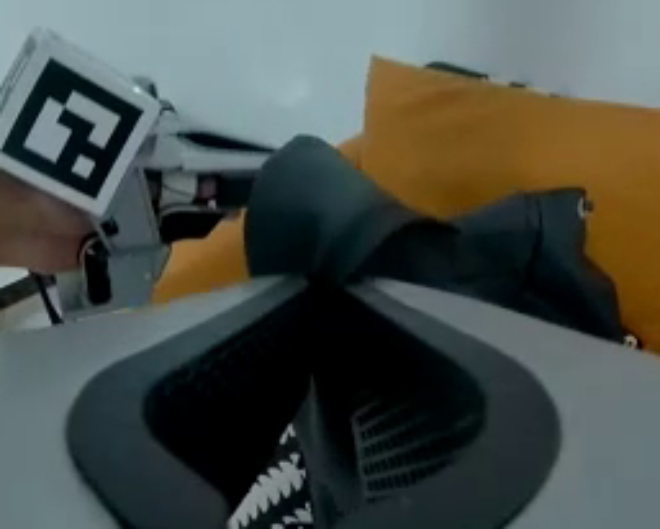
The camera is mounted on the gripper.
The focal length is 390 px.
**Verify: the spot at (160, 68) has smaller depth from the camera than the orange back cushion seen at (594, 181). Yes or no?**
No.

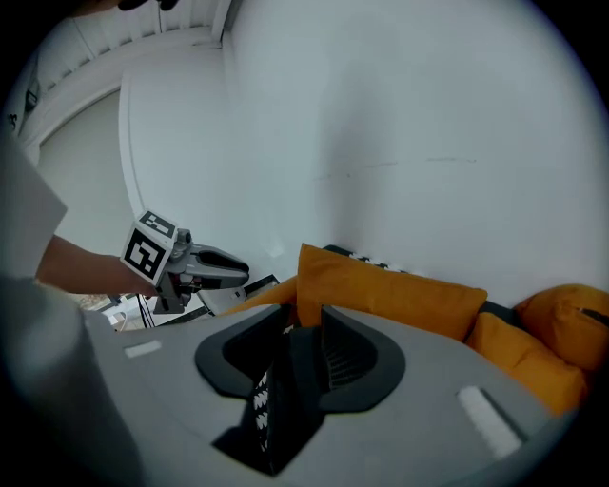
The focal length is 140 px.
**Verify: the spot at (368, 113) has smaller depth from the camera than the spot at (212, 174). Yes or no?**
Yes.

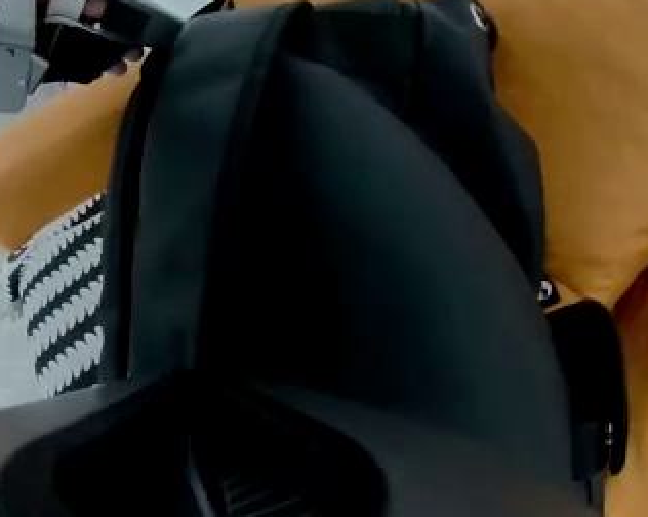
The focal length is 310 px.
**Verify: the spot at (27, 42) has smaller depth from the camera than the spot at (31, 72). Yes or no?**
Yes.

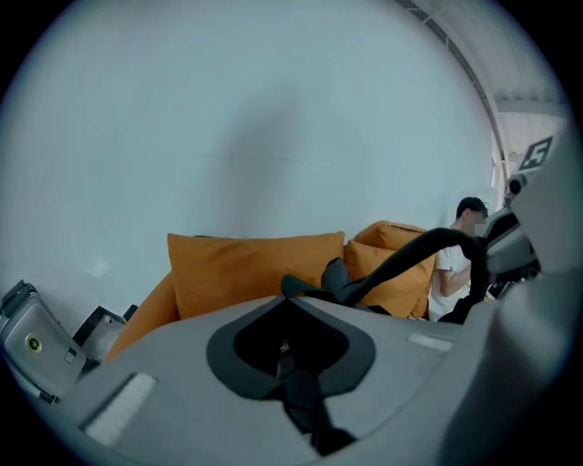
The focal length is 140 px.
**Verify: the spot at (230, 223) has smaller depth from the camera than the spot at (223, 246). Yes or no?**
No.

